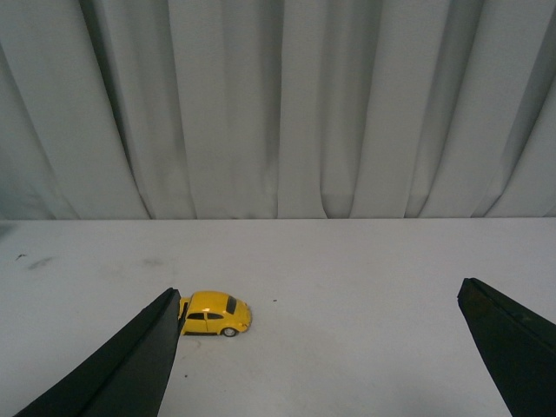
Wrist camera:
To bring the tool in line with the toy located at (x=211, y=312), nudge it left.
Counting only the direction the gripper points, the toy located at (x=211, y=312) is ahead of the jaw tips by 18.8 centimetres.
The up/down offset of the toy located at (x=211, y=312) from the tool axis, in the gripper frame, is 20.5 centimetres down.
